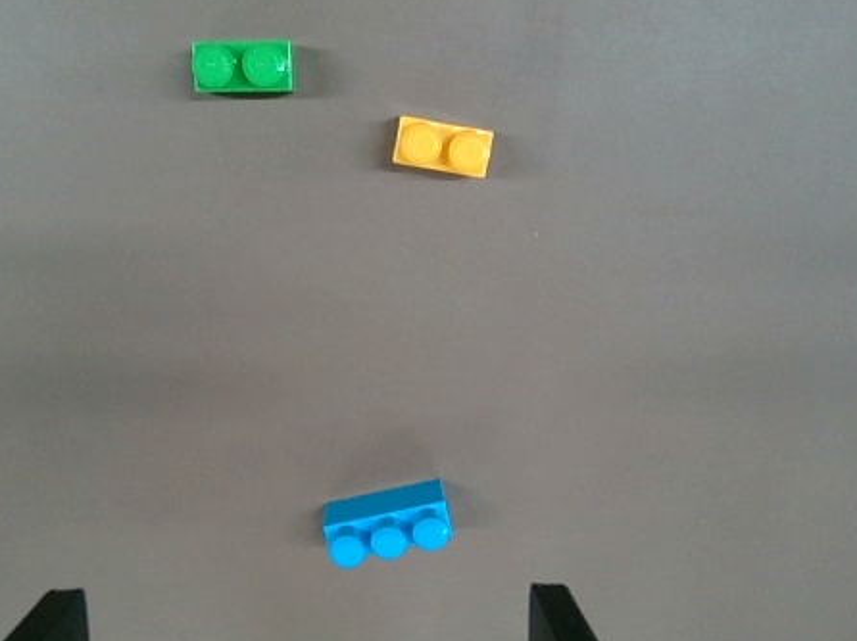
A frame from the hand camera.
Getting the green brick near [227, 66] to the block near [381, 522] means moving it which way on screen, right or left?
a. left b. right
b.
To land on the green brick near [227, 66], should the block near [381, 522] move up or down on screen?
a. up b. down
a.
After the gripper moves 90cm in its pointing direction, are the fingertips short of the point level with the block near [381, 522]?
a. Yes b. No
b.
